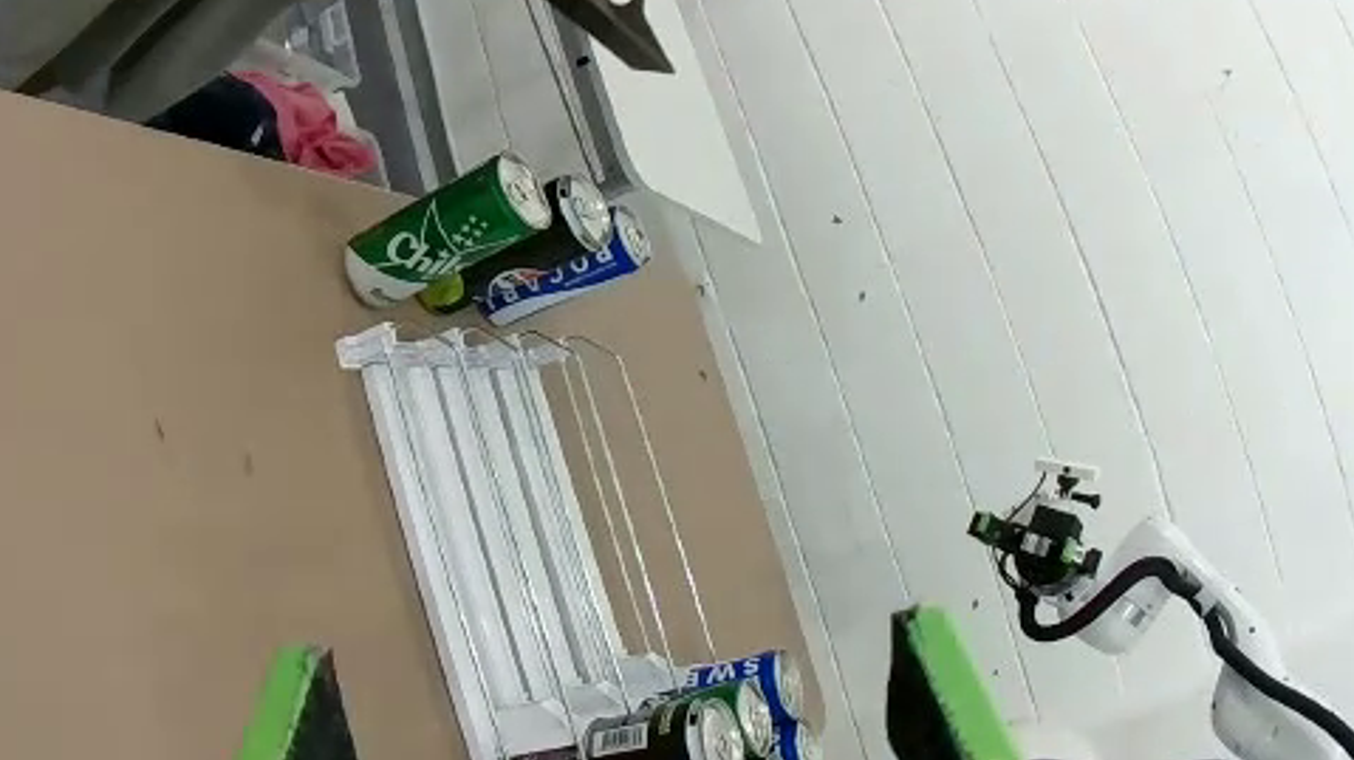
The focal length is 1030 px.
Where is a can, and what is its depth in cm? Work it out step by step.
Position in the image: (496, 204)
Opposite edges: (426, 196), (462, 266)
Span in the image = sqrt((462 - 426)^2 + (266 - 196)^2) = 79 px
Real span: about 4.7 cm
Distance = focal length * real span / span in the image = 1030 * 4.7 / 79 = 61.3 cm
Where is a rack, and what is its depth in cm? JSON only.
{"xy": [501, 444], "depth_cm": 71.3}
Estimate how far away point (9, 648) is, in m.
0.34
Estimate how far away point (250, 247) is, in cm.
55.0
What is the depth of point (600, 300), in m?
0.98
